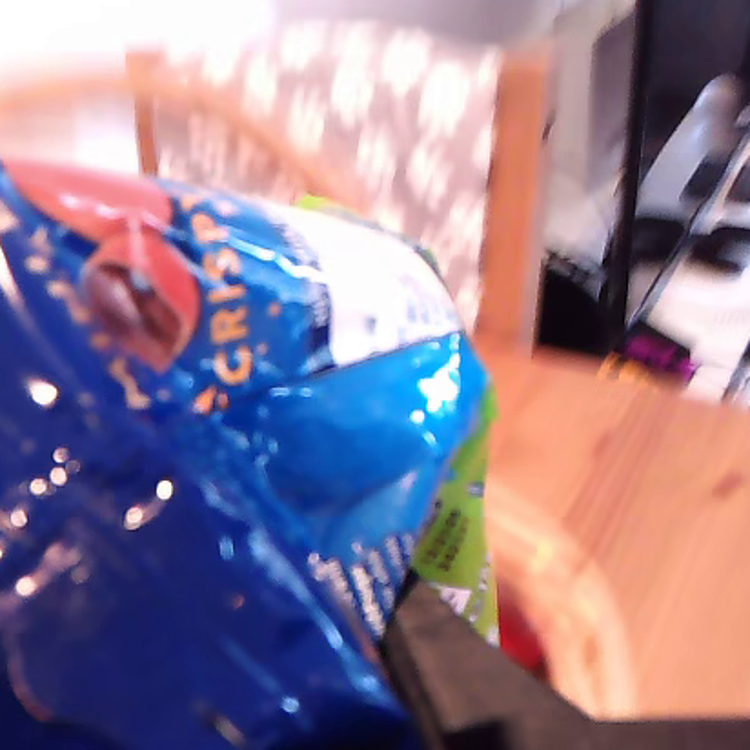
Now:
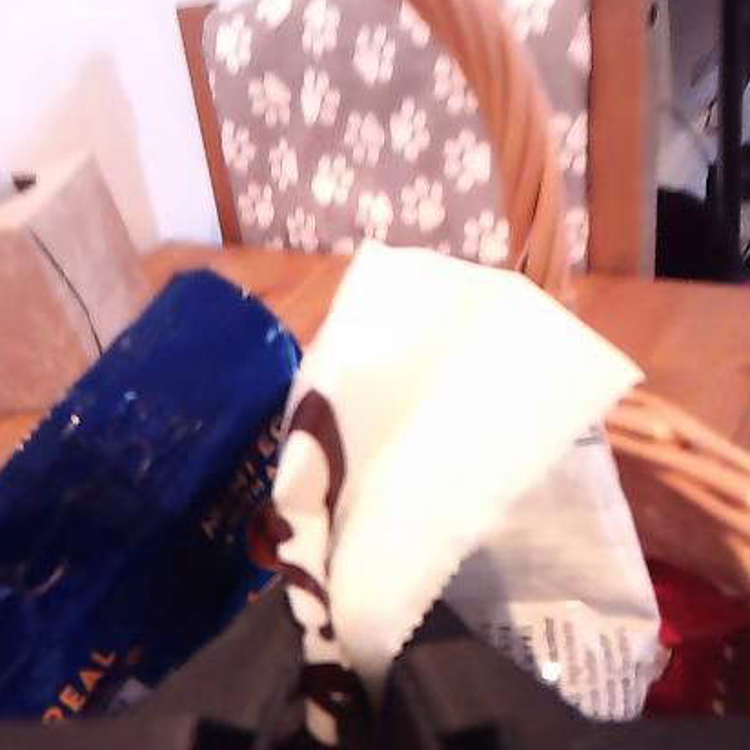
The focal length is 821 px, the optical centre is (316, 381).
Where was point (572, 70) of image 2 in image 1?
[474, 170]
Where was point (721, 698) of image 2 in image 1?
hidden
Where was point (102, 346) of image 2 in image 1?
hidden
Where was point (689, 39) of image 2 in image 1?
[606, 111]
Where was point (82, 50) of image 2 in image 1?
[31, 76]
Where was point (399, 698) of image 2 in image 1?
on the gripper
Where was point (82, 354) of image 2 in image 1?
hidden
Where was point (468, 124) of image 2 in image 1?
[384, 199]
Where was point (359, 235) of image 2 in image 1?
hidden
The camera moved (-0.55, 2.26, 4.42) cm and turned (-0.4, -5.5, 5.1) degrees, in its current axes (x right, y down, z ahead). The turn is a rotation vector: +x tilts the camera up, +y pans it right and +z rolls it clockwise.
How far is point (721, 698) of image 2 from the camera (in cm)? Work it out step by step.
In image 1: hidden, so can't triangulate
Depth ≈ 18.0 cm
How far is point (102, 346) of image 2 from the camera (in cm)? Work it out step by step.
In image 1: hidden, so can't triangulate
Depth ≈ 48.3 cm
